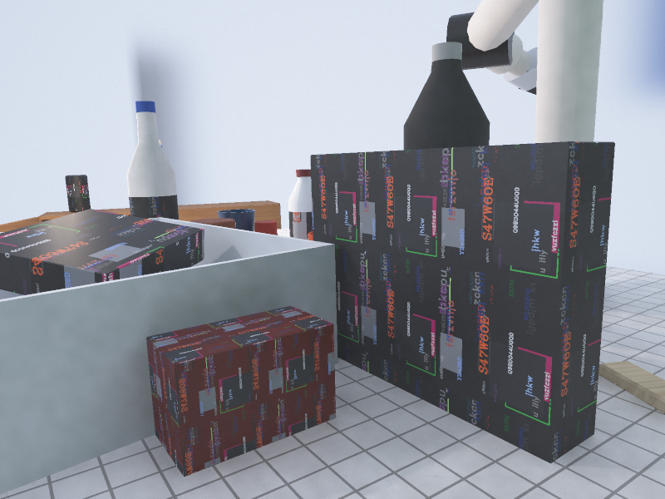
Could you tell me how far apart the surface at column 583, row 90 and the box seen at column 93, row 250 really are?
0.584 meters.

How much farther into the scene does the box seen at column 93, row 250 lie than the surface at column 253, row 402?
0.146 meters.

So how far away from us is the surface at column 470, row 408 in this picture?
0.369 meters.

Estimate the camera's range to the surface at column 290, row 365.
0.353 meters.

